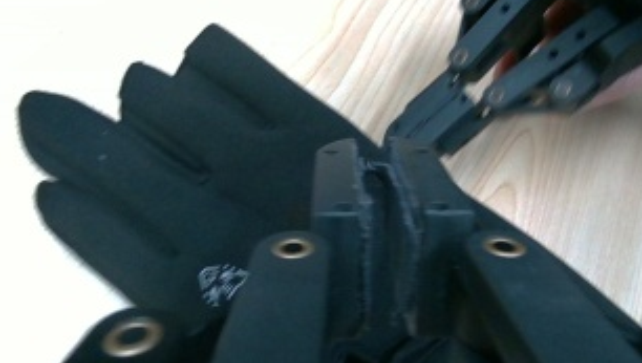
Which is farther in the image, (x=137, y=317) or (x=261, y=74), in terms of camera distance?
(x=261, y=74)

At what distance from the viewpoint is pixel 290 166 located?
20.7 cm

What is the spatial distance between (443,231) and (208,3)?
0.729 ft

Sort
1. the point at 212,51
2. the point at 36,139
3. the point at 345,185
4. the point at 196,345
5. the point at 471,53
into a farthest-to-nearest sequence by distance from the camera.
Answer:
the point at 212,51 > the point at 36,139 > the point at 471,53 > the point at 345,185 > the point at 196,345

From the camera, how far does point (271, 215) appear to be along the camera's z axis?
200 mm

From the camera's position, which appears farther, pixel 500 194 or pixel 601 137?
pixel 601 137

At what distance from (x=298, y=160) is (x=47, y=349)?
12.0 centimetres

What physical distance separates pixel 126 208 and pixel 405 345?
0.127 meters

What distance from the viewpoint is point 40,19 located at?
0.235 meters

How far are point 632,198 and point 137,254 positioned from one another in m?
0.242

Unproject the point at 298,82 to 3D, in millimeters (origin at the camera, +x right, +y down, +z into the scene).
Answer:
(-11, -51, 236)

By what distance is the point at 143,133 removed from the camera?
212mm

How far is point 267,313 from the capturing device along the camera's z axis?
2.45 inches

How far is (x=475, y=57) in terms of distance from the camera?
17.2 centimetres

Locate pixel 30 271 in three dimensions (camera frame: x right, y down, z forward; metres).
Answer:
(-0.109, 0.034, 0.174)

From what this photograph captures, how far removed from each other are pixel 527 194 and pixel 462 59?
8.7cm

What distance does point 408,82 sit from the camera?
0.812 ft

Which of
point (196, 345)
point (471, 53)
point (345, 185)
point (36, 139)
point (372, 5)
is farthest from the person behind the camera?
point (372, 5)

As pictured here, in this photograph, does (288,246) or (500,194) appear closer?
(288,246)

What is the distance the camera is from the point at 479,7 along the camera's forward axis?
0.181 meters

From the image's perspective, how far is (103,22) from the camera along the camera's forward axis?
0.784 feet

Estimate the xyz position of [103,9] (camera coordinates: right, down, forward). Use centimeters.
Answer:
(-11.3, -9.0, 24.3)
